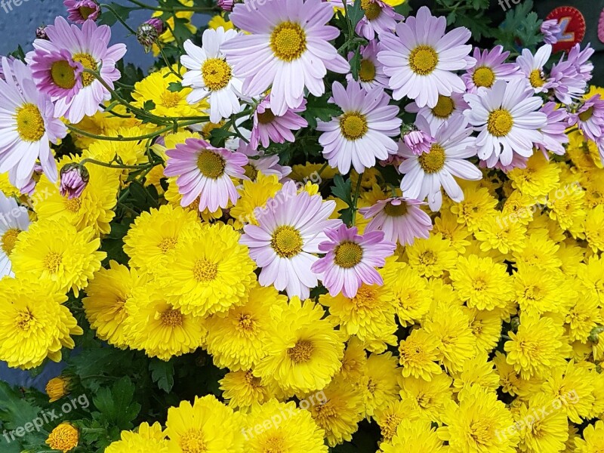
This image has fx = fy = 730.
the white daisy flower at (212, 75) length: 0.045 meters
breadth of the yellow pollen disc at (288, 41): 0.016 meters
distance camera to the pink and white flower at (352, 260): 0.335 meters
